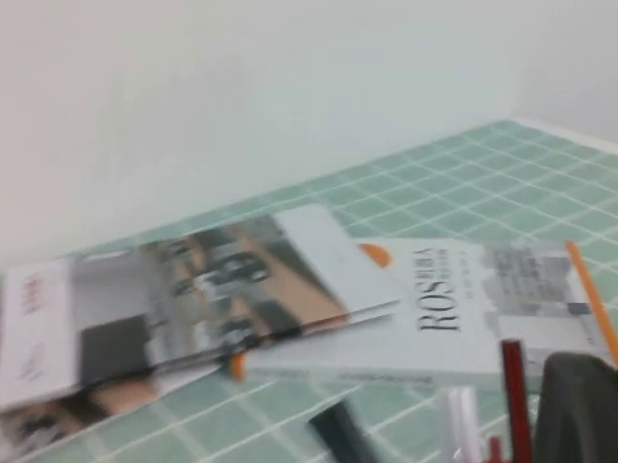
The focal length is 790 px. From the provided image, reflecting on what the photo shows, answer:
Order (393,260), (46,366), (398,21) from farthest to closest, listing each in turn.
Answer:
(398,21) > (393,260) > (46,366)

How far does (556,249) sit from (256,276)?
240 mm

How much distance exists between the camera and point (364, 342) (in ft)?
1.733

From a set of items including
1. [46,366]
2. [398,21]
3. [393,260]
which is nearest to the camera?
[46,366]

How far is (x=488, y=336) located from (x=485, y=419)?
0.070m

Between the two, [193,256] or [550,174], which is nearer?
[193,256]

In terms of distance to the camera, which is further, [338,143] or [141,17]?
[338,143]

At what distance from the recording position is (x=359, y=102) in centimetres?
79.4

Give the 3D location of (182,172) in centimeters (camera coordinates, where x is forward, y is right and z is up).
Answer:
(71.8, -11.5, 5.4)

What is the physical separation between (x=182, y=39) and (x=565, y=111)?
0.510 meters

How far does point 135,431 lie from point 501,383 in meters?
0.230

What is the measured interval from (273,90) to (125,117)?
0.144 meters

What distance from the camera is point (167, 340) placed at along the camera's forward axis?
533mm

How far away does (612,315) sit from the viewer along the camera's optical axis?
0.562 metres

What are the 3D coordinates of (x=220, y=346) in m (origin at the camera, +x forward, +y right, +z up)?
(0.518, -0.058, -0.076)

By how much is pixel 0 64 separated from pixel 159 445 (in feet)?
1.045

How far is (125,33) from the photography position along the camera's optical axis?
641mm

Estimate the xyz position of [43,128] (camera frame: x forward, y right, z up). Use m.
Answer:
(0.636, -0.213, 0.083)

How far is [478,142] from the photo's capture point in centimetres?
87.9

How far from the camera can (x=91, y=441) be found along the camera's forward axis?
0.481 meters

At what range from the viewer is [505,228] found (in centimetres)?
68.9

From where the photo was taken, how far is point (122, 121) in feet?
2.196
